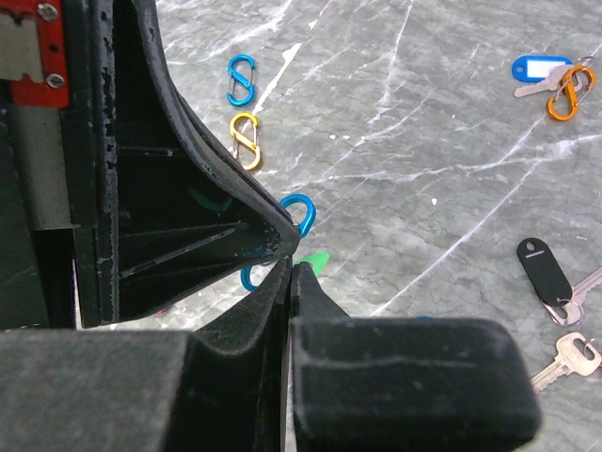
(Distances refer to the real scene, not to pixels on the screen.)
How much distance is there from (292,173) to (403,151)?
88 millimetres

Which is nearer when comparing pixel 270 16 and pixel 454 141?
pixel 454 141

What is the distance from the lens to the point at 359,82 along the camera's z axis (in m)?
0.31

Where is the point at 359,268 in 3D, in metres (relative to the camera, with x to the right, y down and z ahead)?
(0.037, 0.032, 0.263)

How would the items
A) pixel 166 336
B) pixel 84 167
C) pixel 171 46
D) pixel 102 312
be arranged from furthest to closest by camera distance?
pixel 171 46 → pixel 102 312 → pixel 84 167 → pixel 166 336

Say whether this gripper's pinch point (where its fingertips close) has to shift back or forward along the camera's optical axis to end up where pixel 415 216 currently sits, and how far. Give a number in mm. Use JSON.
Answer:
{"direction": "forward", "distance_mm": 122}

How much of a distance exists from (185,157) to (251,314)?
0.152 ft

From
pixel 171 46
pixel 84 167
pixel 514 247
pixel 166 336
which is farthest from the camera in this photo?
pixel 171 46

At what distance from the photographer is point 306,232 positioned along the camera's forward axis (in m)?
0.17

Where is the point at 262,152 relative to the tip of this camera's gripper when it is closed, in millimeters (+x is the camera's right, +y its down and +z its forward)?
(-33, -74, 147)

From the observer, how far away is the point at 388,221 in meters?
0.27

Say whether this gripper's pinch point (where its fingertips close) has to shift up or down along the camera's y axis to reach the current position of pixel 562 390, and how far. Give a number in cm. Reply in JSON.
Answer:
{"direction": "down", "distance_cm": 8.8}

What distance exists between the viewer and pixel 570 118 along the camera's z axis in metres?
0.28

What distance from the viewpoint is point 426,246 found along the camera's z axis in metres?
0.27

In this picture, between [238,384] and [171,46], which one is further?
[171,46]

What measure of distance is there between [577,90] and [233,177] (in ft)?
1.00

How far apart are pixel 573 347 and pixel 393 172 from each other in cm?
16.6

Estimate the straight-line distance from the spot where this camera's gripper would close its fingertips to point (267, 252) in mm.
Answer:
16

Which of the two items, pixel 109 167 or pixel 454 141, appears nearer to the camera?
pixel 109 167

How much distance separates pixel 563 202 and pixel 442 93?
0.12 m

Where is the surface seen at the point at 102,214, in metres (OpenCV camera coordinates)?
(-0.049, -0.002, 0.087)

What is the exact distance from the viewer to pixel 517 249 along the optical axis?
0.845 ft

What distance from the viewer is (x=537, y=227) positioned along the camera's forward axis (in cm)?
26.3

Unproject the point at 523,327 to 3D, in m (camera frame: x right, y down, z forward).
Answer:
(0.143, 0.069, 0.243)

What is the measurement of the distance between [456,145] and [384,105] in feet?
0.22

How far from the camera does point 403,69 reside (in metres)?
0.31

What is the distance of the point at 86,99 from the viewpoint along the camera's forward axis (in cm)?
6.4
